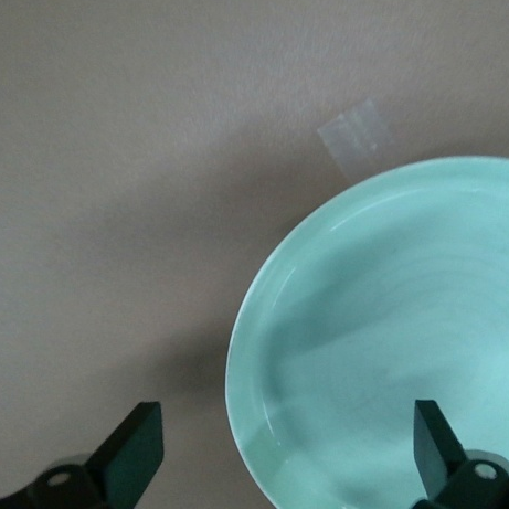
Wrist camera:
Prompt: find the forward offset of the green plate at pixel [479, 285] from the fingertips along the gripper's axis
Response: The green plate at pixel [479, 285]: 0.015 m.

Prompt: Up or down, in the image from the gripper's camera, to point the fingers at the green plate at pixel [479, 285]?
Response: Up, as the camera sees it.

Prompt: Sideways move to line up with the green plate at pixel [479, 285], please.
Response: From here, 0.078 m right.

